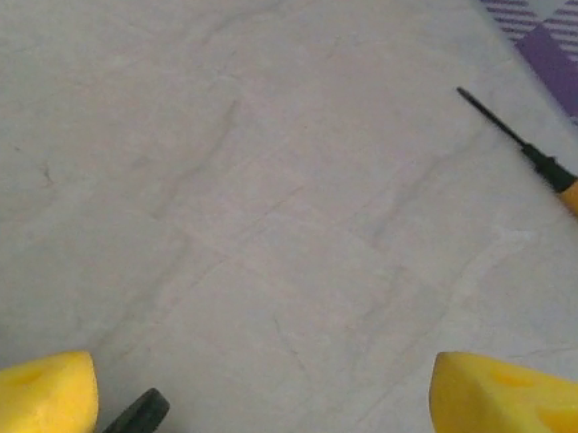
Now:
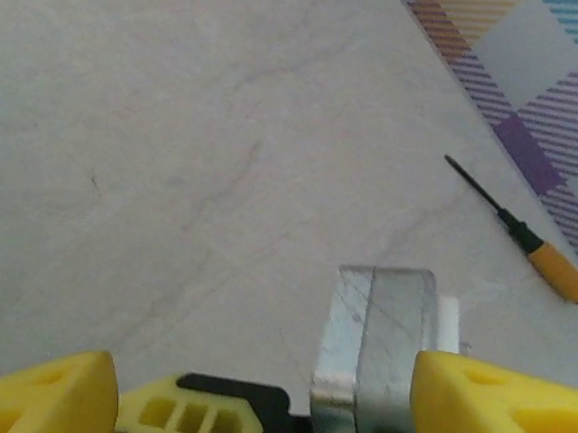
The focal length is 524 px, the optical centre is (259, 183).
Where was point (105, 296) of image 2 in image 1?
[72, 305]
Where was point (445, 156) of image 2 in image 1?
[458, 89]
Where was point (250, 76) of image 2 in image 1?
[221, 23]
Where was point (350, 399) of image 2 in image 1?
moved
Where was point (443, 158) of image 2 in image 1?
[455, 92]
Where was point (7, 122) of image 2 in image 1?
out of view
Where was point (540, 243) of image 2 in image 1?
[572, 180]
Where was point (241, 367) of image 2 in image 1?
[232, 364]
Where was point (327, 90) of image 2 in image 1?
[314, 28]
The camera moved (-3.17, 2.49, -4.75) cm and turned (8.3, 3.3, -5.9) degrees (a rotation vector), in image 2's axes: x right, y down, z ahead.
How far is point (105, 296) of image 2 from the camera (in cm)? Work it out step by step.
Same point in image 1: (72, 305)
Lens distortion: small
Corrected for the turn = (72, 305) rotated by (-8.3, -3.3, 5.9) degrees = (12, 369)
Shift in x = 12 - 105 = -93 px
Pixels from centre = 12 - 259 = -247 px
Depth = (focal length · move right - pixels from centre · move ahead) / shift = (524 · (-3.17) - (-247) · (-4.75)) / (-93) = (-1661.08 - 1173.25) / (-93) = -2834.33 / (-93) = 30.5 cm
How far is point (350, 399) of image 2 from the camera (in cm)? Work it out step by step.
Same point in image 1: it moved, so can't triangulate
Estimated depth ≈ 9.7 cm
